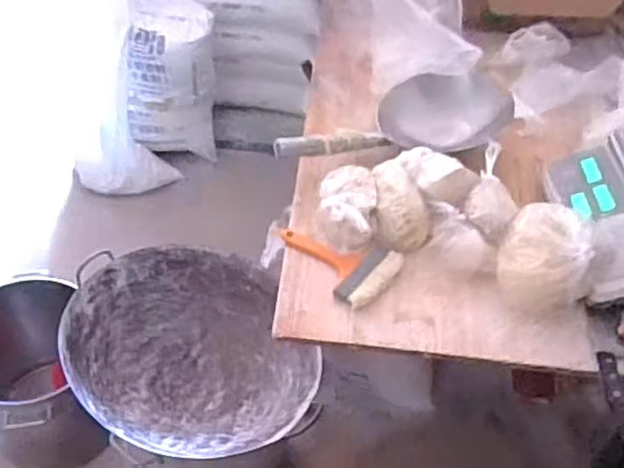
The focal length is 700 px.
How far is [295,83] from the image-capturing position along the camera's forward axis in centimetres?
239.6

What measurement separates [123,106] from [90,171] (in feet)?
0.795

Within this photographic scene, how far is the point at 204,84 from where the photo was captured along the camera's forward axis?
225.0 centimetres

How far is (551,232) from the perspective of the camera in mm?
1162

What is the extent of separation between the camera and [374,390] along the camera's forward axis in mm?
1757

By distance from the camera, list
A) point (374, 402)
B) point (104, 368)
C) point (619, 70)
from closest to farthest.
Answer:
point (104, 368) → point (619, 70) → point (374, 402)

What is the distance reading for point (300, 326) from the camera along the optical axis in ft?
3.587

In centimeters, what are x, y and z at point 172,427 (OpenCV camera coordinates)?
(-27.8, 38.7, 134.7)

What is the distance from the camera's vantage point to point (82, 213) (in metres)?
2.131

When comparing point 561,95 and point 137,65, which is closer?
point 561,95

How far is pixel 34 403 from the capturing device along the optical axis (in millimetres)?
1392

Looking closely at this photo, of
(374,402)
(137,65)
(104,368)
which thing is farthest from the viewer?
(137,65)

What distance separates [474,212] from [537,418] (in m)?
0.791

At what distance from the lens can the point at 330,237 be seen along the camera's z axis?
4.043 feet

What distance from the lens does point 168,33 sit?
2.142 metres

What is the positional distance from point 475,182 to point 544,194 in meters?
0.200

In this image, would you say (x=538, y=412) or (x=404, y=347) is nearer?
(x=404, y=347)

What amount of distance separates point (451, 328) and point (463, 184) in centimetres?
24.1

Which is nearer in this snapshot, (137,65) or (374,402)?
(374,402)

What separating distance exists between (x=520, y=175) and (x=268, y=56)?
1202 millimetres

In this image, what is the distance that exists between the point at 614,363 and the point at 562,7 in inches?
32.40

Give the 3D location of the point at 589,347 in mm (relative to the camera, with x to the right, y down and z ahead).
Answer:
(398, 173, 1098)

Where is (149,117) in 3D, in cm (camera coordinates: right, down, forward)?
(-51.6, -35.6, 222.9)
